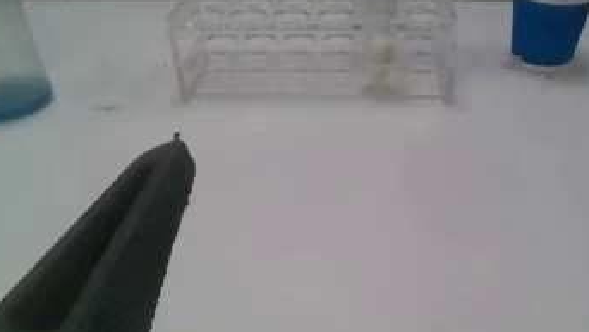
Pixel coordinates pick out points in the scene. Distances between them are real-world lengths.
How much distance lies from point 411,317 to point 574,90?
29.9 cm

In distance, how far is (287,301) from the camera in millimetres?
314

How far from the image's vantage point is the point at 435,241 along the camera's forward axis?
1.117ft

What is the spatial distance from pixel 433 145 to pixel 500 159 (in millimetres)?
52

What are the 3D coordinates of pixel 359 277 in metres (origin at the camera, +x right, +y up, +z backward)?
(0.039, -0.066, -0.323)

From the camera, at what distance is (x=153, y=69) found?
1.832 feet

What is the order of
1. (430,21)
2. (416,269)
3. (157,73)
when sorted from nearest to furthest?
1. (416,269)
2. (430,21)
3. (157,73)

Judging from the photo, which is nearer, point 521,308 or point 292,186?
point 521,308

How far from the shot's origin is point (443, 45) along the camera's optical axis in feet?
1.515

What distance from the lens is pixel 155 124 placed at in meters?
0.475

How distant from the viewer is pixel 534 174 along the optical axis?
0.384 m

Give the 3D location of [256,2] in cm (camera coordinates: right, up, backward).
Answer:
(-3.2, 14.7, -51.7)

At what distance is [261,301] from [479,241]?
13.9 cm

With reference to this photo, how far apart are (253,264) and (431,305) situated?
10.9cm

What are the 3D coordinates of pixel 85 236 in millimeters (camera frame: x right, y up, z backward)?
(-34, -12, -95)

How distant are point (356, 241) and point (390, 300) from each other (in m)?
0.050

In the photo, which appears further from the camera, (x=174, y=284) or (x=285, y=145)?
(x=285, y=145)

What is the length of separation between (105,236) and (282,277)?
0.776 ft

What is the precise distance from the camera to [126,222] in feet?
0.324

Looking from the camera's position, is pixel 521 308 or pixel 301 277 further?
pixel 301 277

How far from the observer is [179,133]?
1.512 feet

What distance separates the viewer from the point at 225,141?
44.9cm

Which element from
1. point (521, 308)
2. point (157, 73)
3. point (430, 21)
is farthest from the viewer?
point (157, 73)
